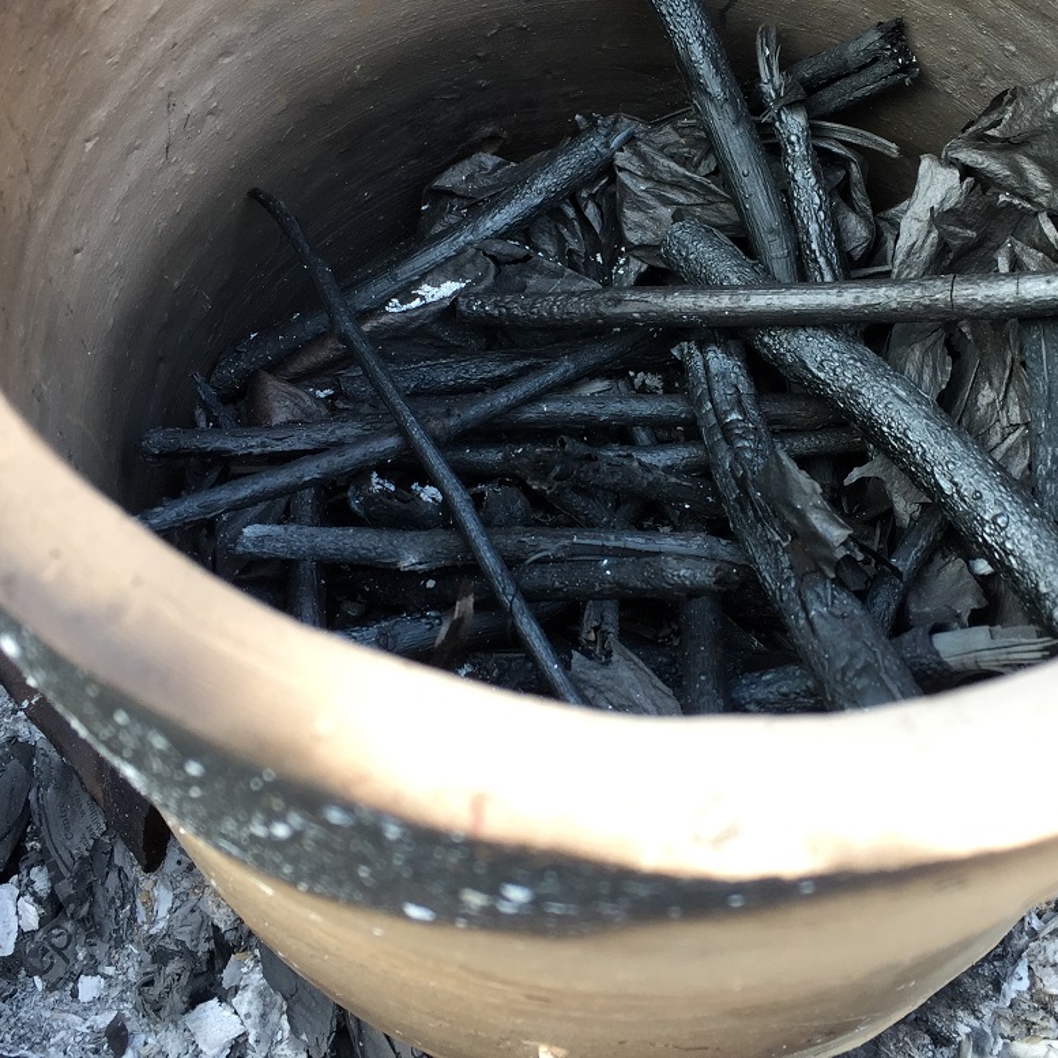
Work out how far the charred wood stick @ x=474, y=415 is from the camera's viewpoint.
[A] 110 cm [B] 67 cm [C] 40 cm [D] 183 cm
[C]

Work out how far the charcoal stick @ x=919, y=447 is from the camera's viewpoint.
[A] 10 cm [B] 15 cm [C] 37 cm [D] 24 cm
[C]

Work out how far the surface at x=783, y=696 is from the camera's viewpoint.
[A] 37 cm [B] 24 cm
[A]

